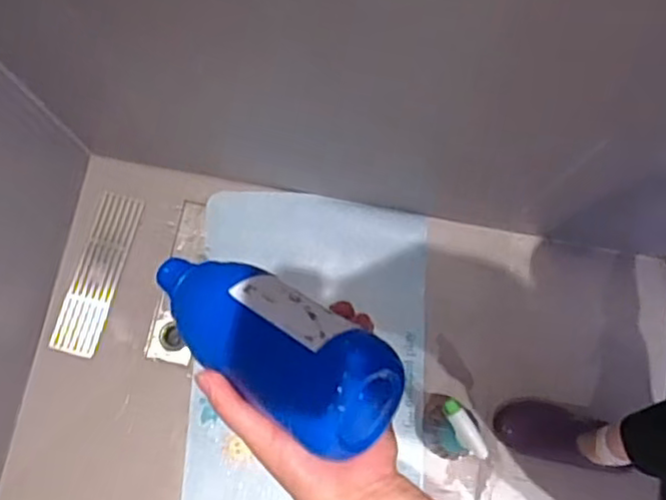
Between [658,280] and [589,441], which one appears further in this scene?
[658,280]

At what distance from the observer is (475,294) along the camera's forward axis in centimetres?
118.4

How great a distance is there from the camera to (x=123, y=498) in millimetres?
1146

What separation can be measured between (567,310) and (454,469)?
350mm

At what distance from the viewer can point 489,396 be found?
115.4 centimetres

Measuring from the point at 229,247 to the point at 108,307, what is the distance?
0.809 ft

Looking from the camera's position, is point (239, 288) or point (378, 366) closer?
point (378, 366)

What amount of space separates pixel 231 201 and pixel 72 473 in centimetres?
55.3

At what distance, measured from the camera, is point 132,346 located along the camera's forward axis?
120.1cm

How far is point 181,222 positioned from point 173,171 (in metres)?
0.10

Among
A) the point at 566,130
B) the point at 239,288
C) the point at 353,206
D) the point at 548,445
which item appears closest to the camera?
the point at 239,288

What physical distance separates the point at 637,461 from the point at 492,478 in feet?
0.80

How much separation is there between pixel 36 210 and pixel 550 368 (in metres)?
0.91

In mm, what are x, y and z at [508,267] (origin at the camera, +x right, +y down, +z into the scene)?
(320, 31, 1192)

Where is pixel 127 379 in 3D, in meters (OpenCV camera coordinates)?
(-0.375, 0.236, 1.191)

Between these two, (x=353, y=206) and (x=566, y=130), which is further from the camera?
(x=353, y=206)

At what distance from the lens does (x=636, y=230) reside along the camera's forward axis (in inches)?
40.99

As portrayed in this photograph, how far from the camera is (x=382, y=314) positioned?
1180 millimetres

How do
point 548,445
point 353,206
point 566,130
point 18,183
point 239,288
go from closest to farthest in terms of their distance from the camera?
point 239,288
point 566,130
point 18,183
point 548,445
point 353,206

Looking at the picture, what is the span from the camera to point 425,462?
43.80 inches

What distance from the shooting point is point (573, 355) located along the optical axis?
1.17 metres

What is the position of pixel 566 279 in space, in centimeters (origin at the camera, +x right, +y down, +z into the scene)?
(42.6, 5.3, 119.2)

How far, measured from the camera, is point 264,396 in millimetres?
363
